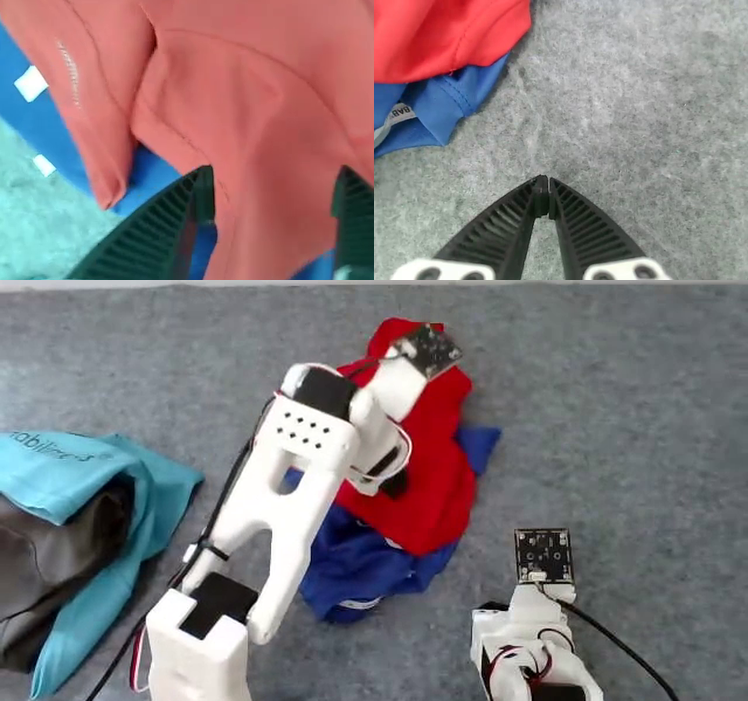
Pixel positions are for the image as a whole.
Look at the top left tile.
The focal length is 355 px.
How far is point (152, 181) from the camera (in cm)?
18.4
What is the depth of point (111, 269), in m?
0.082
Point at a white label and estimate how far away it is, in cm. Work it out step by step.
Position in the image: (30, 83)
Opposite edges: (22, 75), (39, 93)
Span in pixels = √((39 - 22)² + (93 - 75)²) = 25 px
Actual span ≈ 1.2 cm
Distance = focal length · actual span / span in pixels = 355 · 1.2 / 25 = 17.0 cm
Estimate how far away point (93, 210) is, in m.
0.203
